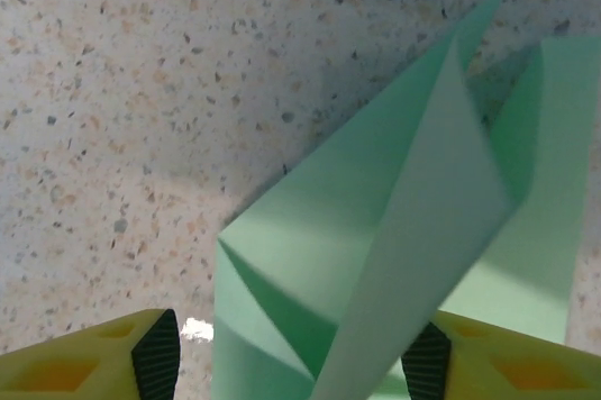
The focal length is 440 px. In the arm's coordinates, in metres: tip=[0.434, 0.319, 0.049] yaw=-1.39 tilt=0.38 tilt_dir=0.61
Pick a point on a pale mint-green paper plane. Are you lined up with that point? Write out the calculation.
Pale mint-green paper plane: pixel (339, 264)
Going straight down, the gripper lands at: (310, 274)
Offset right in the picture ≈ 0.009 m
Offset up in the picture ≈ 0.003 m
Picture right, in the arm's axes = (cos(yaw), sin(yaw)) = (cos(-1.39), sin(-1.39)) = (0.180, -0.984)
Picture up, in the arm's axes = (-sin(yaw), cos(yaw)) = (0.984, 0.180)
Move = offset right × picture right + offset up × picture up = 0.009 × (0.180, -0.984) + 0.003 × (0.984, 0.180) = (0.005, -0.008) m
Target = tip + move = (0.434, 0.319) + (0.005, -0.008) = (0.439, 0.311) m
Length of the move = √(0.005² + (-0.008)²) = 0.009 m
Lined up (within 0.02 m)? 0.009 < 0.02, so yes
